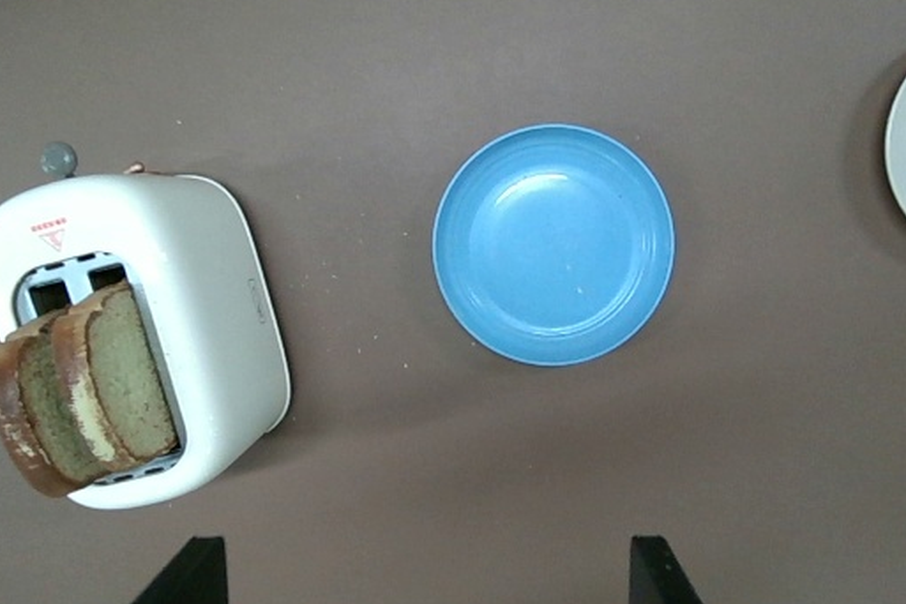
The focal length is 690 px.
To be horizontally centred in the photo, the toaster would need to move right.
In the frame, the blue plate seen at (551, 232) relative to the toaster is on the right.
